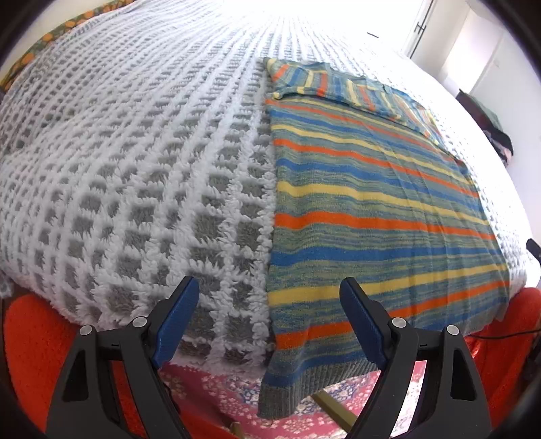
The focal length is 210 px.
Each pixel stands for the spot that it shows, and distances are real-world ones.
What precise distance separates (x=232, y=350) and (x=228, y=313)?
23mm

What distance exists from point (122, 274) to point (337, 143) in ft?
0.710

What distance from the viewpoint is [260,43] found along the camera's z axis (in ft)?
1.189

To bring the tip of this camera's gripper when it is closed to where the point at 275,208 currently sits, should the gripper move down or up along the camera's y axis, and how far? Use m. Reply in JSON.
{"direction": "up", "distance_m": 0.044}

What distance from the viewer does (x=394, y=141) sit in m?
0.220

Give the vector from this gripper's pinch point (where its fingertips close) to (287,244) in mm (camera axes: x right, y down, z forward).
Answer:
(13, -21, 0)

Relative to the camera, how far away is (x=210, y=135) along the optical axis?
178 millimetres

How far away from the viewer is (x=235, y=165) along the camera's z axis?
16.0 centimetres

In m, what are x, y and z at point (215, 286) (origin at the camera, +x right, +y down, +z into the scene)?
(-0.030, 0.038, 0.115)

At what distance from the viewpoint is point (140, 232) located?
0.397 feet

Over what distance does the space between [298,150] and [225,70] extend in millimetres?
223

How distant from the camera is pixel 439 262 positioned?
0.138 meters

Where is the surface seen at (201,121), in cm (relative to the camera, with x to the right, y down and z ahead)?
(-6.8, -10.4, 18.8)

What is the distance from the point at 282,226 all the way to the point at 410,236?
11.3 cm

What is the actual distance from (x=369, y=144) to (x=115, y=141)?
0.902ft

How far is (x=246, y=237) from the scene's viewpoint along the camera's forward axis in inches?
5.15

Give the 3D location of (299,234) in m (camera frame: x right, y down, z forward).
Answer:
(0.021, 0.008, 0.135)

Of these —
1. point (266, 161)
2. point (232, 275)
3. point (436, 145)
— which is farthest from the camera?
point (436, 145)

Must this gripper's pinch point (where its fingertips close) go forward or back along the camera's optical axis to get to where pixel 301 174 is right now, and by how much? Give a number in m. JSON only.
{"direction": "forward", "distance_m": 0.030}

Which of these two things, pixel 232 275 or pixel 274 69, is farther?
pixel 274 69

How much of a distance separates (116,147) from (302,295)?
0.209 meters

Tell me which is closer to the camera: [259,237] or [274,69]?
[259,237]

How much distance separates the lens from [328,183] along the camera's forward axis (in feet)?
0.522

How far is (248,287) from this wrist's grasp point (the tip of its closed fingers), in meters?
0.017

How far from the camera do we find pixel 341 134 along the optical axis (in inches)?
7.98

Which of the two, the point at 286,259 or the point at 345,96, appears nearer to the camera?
the point at 286,259

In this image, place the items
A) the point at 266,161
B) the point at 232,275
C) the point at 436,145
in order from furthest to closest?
the point at 436,145
the point at 266,161
the point at 232,275
